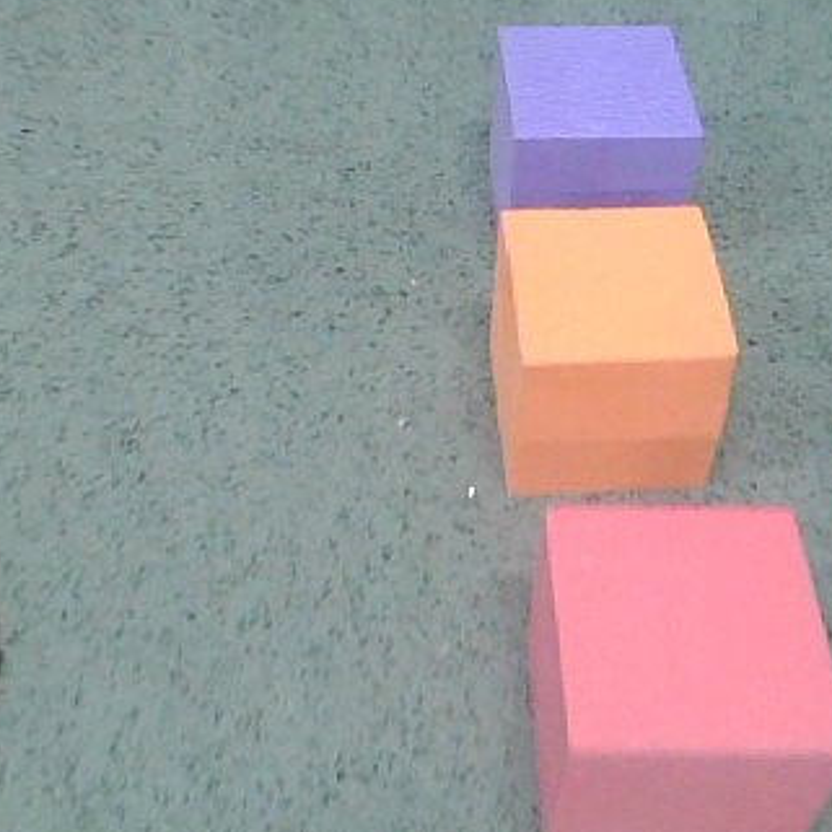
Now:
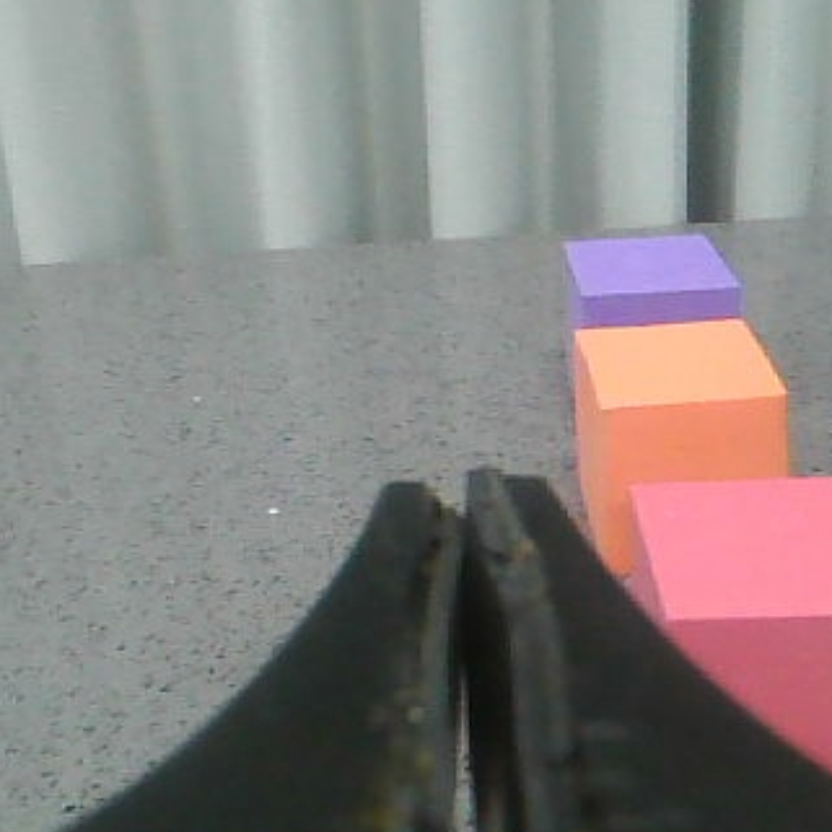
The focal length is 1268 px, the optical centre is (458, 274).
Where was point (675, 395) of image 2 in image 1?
[608, 346]
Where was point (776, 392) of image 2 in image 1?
[725, 348]
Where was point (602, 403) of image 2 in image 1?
[524, 351]
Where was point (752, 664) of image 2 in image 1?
[656, 785]
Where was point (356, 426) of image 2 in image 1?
[240, 232]
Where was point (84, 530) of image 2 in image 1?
out of view
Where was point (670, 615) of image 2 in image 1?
[573, 738]
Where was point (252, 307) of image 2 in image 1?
[121, 13]
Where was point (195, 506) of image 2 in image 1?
[49, 354]
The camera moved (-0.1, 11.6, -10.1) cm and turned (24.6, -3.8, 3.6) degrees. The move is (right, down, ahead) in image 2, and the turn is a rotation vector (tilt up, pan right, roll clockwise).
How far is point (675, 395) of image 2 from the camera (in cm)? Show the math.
Same point in image 1: (608, 346)
Lens distortion: small
Without the rotation = (608, 346) rotated by (-24.6, 3.8, -3.6) degrees = (744, 933)
Disparity in y = 933 − 395 = 538 px
Pixels from centre = 933 − 274 = 659 px
Depth = (focal length × move down − pixels from centre × move ahead) ÷ disparity = (1268 × 11.6 − 659 × (-10.1)) ÷ 538 = (14708.8 − (-6655.9)) ÷ 538 = 21364.7 ÷ 538 = 39.7 cm
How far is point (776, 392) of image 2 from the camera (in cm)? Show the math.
Same point in image 1: (725, 348)
Lens distortion: small
Without the rotation = (725, 348) rotated by (-24.6, 3.8, -3.6) degrees = (880, 930)
Disparity in y = 930 − 392 = 538 px
Pixels from centre = 930 − 274 = 656 px
Depth = (focal length × move down − pixels from centre × move ahead) ÷ disparity = (1268 × 11.6 − 656 × (-10.1)) ÷ 538 = (14708.8 − (-6625.6)) ÷ 538 = 21334.4 ÷ 538 = 39.7 cm
